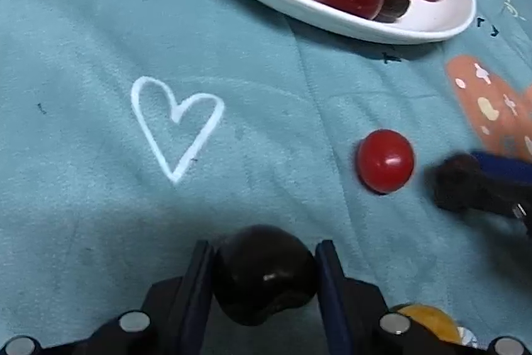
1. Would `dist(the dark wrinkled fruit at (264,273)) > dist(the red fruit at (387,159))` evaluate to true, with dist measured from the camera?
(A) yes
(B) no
(B) no
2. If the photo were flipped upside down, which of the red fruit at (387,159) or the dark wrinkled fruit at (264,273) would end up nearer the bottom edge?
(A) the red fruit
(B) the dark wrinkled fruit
(A) the red fruit
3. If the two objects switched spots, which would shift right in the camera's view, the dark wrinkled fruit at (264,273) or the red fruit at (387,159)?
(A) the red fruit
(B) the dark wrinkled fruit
(B) the dark wrinkled fruit
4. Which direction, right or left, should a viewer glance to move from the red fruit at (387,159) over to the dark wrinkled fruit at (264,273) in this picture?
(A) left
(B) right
(A) left
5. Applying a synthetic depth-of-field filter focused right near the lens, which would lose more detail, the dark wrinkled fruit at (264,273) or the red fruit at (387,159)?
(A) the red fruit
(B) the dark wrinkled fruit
(A) the red fruit
